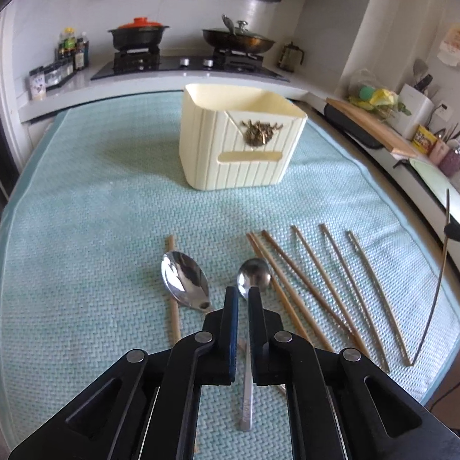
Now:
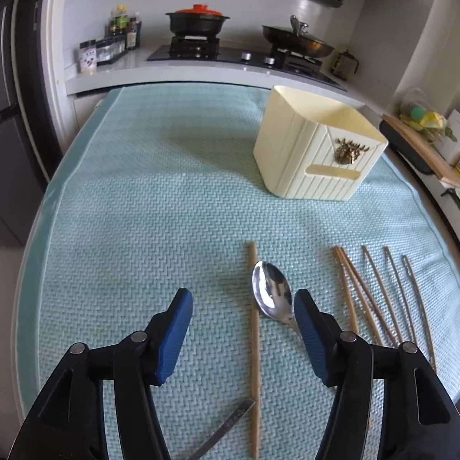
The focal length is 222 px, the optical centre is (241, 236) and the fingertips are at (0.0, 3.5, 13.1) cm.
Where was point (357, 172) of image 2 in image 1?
[277, 153]
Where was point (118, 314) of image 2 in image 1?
[57, 313]
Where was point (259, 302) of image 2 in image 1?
[171, 291]
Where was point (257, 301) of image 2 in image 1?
[169, 290]
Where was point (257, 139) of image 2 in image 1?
[180, 138]
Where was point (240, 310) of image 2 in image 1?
[158, 301]
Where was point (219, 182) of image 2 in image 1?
[143, 185]
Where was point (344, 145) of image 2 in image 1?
[251, 127]
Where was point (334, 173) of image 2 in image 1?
[250, 157]
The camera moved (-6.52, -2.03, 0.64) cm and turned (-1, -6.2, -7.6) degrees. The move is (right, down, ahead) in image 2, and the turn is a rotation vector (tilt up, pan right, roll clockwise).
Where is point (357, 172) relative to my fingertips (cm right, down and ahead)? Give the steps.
Same point in image 1: (277, 153)
Lens distortion: too large to triangulate
Estimated depth ≈ 26.7 cm
Right of the camera ≈ 15.9 cm
Down from the camera ≈ -8.9 cm
From the fingertips = (right, down, depth) - fingertips = (15.9, -8.9, 26.7) - (0.0, 3.5, 13.1) = (15.9, -12.4, 13.6) cm
Between the fingers? no
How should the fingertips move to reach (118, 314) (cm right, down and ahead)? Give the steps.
Same point in image 1: (57, 313)
Lens distortion: too large to triangulate
Estimated depth ≈ 17.0 cm
Right of the camera ≈ -11.2 cm
Down from the camera ≈ 7.1 cm
From the fingertips = (right, down, depth) - fingertips = (-11.2, 7.1, 17.0) - (0.0, 3.5, 13.1) = (-11.2, 3.6, 3.9) cm
Between the fingers? no
